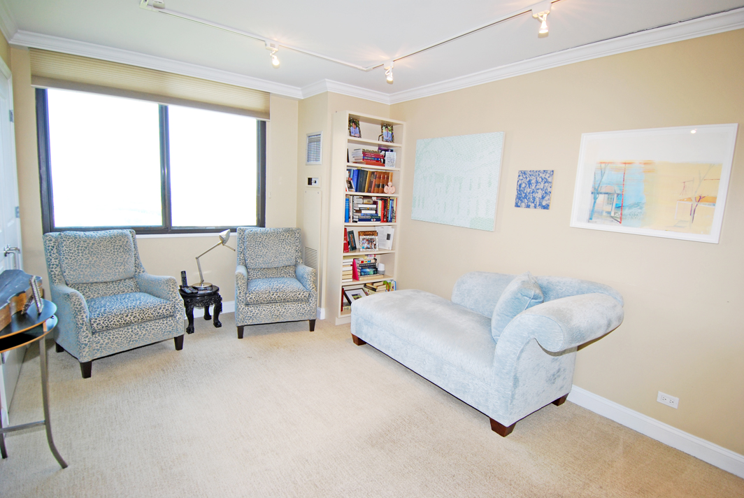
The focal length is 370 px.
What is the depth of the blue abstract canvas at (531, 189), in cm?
301.4
